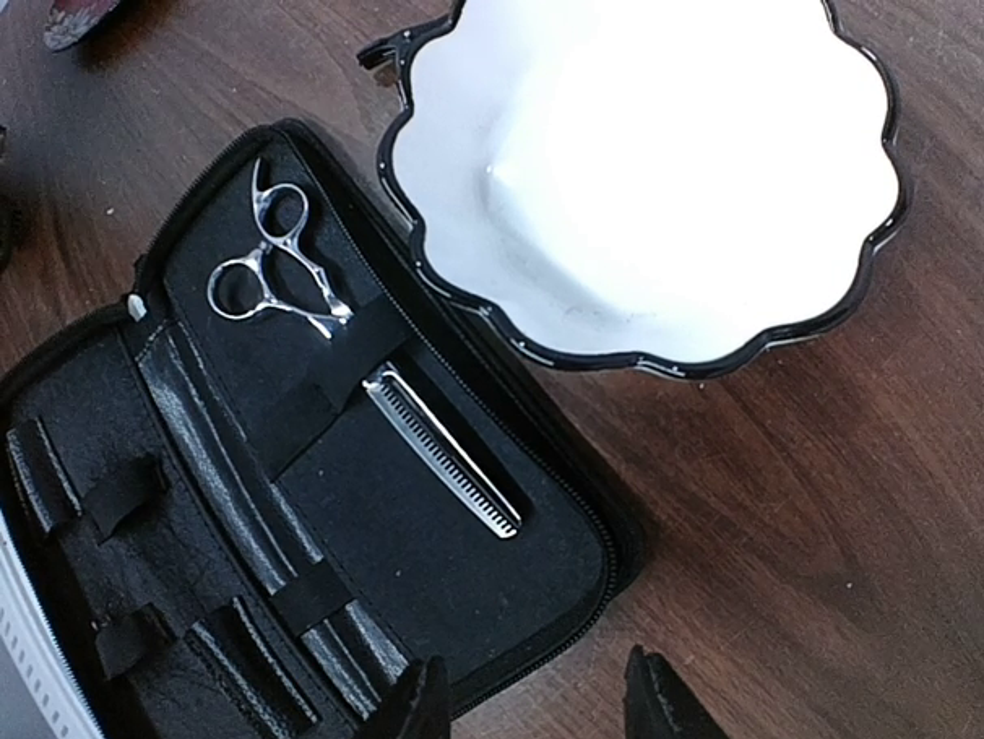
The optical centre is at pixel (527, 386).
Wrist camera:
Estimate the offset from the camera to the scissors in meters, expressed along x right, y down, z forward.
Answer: (-0.066, -0.021, 0.174)
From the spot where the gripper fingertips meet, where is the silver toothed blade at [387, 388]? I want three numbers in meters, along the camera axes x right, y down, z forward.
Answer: (-0.045, -0.054, 0.076)
